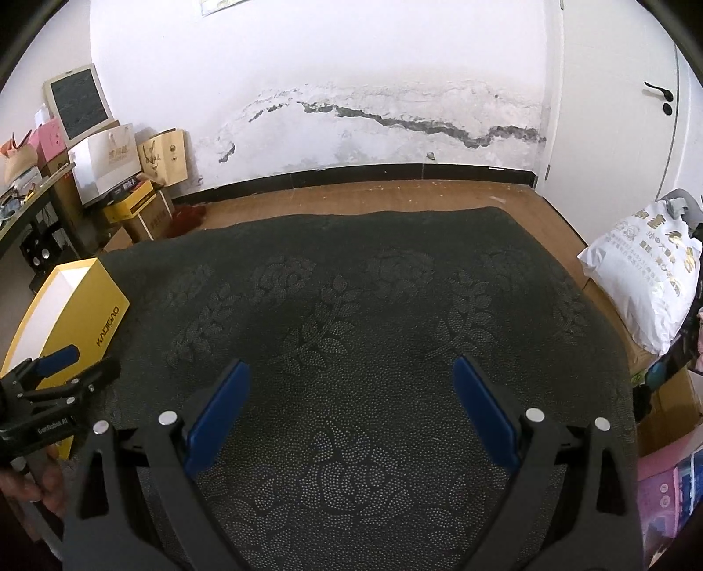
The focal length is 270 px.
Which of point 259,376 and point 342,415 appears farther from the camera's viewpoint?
point 259,376

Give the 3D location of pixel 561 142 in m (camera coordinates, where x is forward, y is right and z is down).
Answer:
(1.032, 1.204, -0.841)

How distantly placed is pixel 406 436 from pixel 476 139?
1.647 meters

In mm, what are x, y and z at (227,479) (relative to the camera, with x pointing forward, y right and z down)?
(177, -115, 175)

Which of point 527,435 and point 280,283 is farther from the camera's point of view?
point 280,283

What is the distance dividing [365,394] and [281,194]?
1.510 m

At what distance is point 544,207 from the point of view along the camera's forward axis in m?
1.286

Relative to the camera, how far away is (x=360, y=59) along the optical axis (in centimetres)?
101.4

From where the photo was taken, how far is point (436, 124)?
126.5cm

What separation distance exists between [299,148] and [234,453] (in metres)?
1.533

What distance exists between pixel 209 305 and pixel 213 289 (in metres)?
0.031

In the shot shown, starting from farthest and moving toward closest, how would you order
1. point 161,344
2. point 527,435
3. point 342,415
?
point 161,344 > point 342,415 > point 527,435

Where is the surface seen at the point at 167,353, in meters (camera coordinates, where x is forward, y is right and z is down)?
(0.275, -0.240, 0.085)

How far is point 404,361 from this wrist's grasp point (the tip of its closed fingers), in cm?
14.1

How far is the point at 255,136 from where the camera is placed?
4.255 ft

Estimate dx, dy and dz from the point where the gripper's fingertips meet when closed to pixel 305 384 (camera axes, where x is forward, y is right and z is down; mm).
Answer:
(118, -49, 58)

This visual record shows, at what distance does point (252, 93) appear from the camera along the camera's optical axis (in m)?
1.105

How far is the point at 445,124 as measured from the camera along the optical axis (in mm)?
1263

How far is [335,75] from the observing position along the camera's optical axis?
1.078m

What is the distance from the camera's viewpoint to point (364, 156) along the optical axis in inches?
56.05

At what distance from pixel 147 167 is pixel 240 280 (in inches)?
62.34

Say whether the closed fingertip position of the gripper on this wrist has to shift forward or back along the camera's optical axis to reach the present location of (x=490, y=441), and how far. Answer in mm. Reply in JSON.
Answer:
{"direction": "back", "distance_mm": 56}

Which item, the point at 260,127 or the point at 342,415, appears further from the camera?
the point at 260,127

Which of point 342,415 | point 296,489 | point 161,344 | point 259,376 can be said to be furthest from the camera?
point 161,344

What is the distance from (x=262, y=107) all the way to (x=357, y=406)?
60.74 inches

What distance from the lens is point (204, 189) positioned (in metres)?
1.507

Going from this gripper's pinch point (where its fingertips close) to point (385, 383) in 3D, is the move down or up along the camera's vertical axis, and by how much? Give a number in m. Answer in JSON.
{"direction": "down", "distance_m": 0.054}
